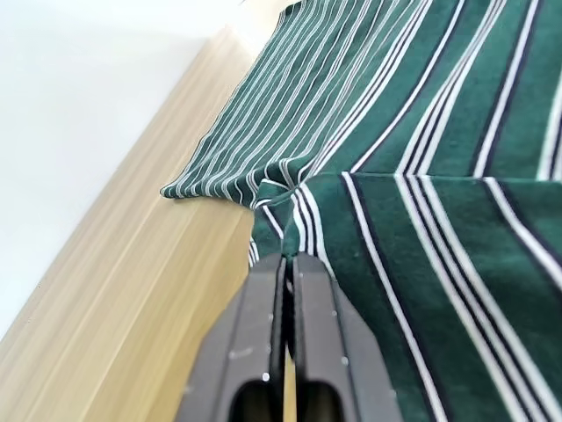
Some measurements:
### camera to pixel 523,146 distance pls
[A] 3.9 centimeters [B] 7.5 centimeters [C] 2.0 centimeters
B

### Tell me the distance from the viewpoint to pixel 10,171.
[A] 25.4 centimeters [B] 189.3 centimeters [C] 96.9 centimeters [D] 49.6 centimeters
D

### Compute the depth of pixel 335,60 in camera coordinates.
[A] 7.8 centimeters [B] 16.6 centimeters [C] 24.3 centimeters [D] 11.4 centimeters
C

